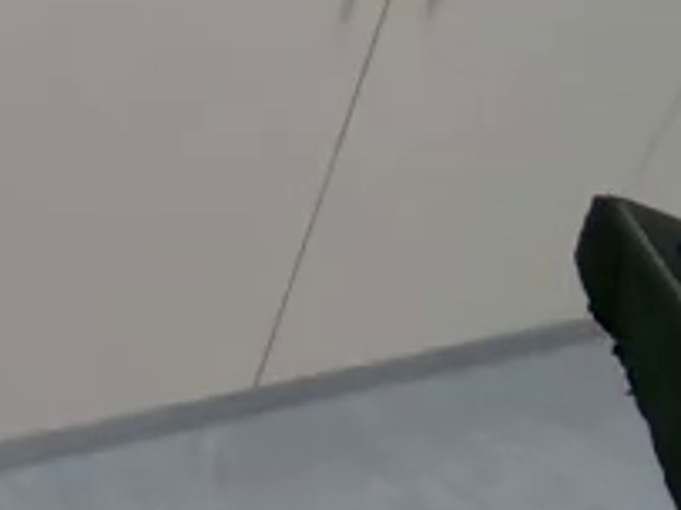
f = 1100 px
What is the depth value of point (404, 317)?
=> Roughly 1.23 m.
Let me check the distance from point (102, 199) to point (5, 474).
=> Roughly 0.36 m.
Give me the direct distance from point (437, 357) to point (575, 457).
=> Roughly 0.19 m.
is point (437, 357) behind point (5, 474) depth-wise
Return a boolean.
=> True
